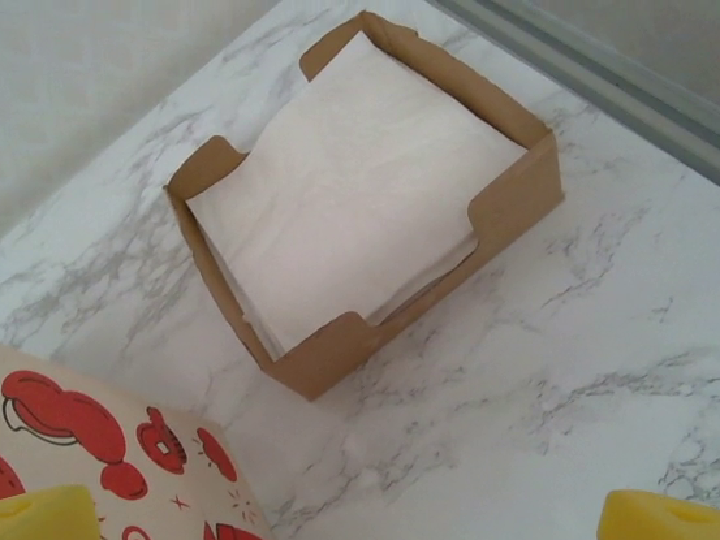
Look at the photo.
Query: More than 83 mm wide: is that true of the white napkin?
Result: Yes
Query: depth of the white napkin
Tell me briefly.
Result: The depth is 346 mm.
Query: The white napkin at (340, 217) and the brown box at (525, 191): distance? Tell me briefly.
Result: The distance is about 120 mm.
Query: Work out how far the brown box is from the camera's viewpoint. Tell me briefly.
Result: Close to 288 mm.
